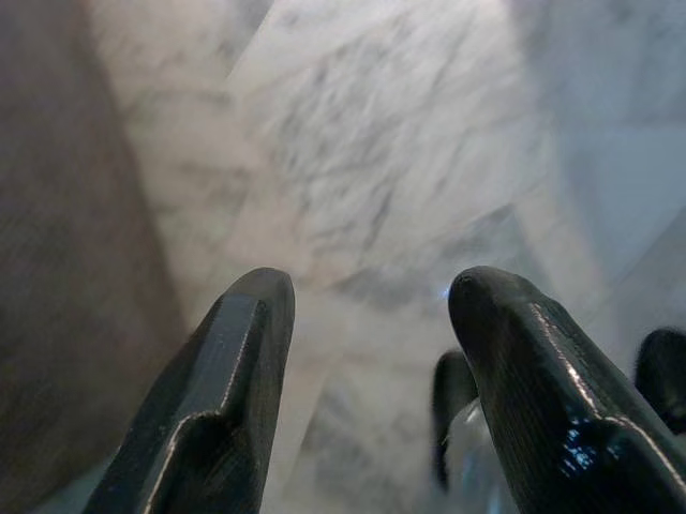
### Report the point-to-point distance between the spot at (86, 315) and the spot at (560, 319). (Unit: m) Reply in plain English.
The direct distance between the spot at (86, 315) and the spot at (560, 319) works out to 0.376m.

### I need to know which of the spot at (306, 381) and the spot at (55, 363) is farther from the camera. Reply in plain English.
Comparing how far the spot at (306, 381) and the spot at (55, 363) are from the camera, the farther is the spot at (306, 381).

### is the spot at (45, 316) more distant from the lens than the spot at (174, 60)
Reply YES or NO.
NO

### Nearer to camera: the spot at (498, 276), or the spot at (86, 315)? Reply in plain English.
Of the spot at (498, 276) and the spot at (86, 315), the one in front from the camera's view is the spot at (498, 276).

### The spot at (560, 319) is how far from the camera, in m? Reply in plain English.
Seen from the camera, the spot at (560, 319) lies at a depth of 0.072m.

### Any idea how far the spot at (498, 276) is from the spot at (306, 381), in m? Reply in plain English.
The actual distance between the spot at (498, 276) and the spot at (306, 381) is close to 0.611m.

